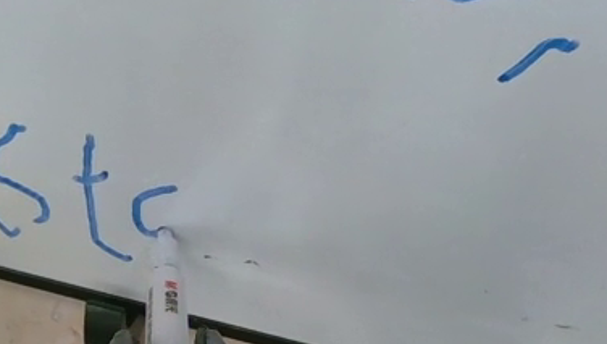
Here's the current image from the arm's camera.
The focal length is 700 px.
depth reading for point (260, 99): 20 centimetres.
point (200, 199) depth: 21 centimetres.
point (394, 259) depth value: 22 centimetres.
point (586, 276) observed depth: 21 centimetres.
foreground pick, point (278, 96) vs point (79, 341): Point (278, 96).
